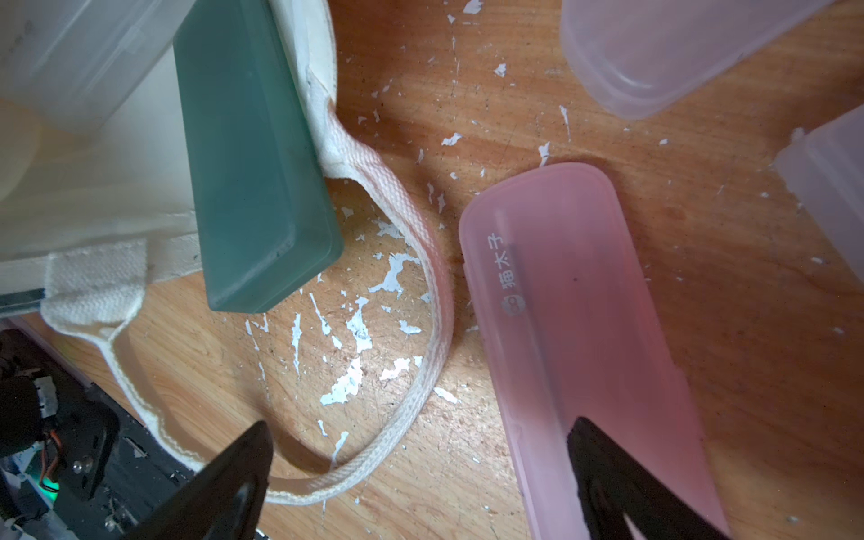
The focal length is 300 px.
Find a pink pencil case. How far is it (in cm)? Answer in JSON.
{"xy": [584, 326], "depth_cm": 14.7}
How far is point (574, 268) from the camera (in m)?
0.148
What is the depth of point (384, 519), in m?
0.180
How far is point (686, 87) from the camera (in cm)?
13.4
